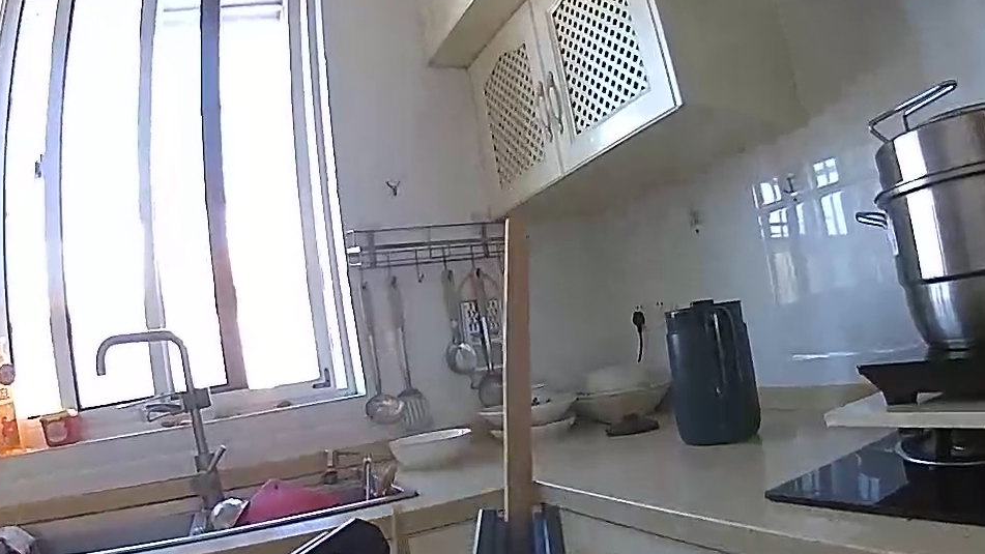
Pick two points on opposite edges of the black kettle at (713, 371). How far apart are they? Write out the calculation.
Physical span ≈ 13.7 cm
Edge pixels: (672, 378), (753, 366)
Apparent span = √((753 - 672)² + (378 - 366)²) = 82 px
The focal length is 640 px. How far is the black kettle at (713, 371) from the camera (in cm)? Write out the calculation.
Depth = focal length × physical span / apparent span = 640 × 13.7 / 82 = 106.9 cm
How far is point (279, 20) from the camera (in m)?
1.517
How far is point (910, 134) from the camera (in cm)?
54.4
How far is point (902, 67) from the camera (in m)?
0.847
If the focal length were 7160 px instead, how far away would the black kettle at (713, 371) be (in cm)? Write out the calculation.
Depth = focal length × physical span / apparent span = 7160 × 13.7 / 82 = 1196.2 cm
